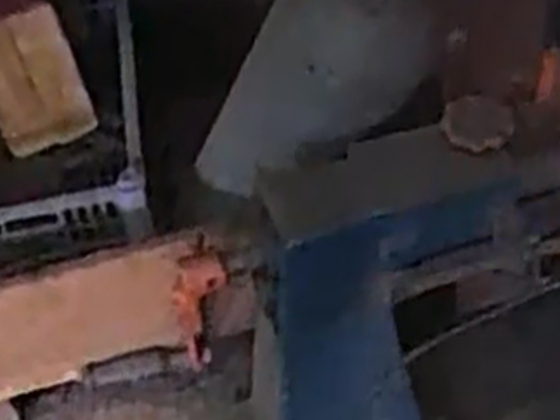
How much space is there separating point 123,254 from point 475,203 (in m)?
0.39

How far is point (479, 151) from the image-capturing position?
1119mm

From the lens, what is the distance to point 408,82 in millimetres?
1185

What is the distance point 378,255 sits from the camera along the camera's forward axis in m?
1.16

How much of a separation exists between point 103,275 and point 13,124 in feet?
0.85

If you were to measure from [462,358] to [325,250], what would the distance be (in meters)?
0.33

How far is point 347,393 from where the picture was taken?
1.28 metres

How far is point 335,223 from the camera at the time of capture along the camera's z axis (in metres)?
1.16

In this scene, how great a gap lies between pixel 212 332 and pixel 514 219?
40.6 centimetres

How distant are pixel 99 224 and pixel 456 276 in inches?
17.19

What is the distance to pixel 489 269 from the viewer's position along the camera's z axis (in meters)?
1.17

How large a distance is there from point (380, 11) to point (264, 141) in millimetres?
235

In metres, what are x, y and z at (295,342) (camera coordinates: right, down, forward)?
(0.017, 0.137, 1.265)

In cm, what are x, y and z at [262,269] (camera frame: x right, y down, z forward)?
(-1.6, 5.8, 119.0)

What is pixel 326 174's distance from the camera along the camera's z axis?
1.18 m

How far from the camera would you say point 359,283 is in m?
1.18

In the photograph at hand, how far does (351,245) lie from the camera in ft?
3.81

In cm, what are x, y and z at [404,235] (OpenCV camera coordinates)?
(11.8, 2.4, 114.6)
